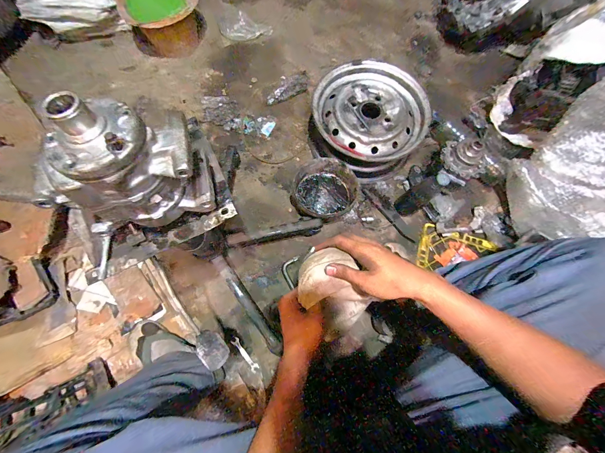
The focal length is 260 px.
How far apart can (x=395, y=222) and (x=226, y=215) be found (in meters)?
0.599

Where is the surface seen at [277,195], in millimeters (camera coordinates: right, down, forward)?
(-79, -99, 844)

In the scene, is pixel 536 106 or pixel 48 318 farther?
pixel 536 106

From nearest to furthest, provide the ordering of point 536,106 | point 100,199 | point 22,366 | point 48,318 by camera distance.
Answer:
point 100,199 → point 22,366 → point 48,318 → point 536,106

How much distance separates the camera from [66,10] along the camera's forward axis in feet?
2.904

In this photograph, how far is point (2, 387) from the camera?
0.580m

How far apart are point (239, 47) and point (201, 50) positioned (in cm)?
13.9

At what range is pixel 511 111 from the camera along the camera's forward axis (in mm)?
880

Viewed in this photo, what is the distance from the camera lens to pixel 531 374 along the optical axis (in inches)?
11.87

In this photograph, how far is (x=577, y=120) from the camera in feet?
2.273

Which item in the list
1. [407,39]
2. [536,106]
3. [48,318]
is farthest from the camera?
[407,39]

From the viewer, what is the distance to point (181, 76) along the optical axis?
91.1cm

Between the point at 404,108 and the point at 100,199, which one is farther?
the point at 404,108

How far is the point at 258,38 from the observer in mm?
963

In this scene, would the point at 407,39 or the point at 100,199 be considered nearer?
the point at 100,199

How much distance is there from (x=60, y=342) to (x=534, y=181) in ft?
4.328

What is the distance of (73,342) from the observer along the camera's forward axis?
2.176 feet

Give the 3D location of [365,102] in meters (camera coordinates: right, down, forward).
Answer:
(0.191, -0.375, 0.791)

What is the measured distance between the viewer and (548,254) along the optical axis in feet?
1.244

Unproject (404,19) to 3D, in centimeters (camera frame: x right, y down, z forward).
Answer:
(39.5, -80.1, 100.9)

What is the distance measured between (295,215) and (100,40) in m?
0.941

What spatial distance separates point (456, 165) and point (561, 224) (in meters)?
0.316

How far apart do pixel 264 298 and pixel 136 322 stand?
1.103 ft
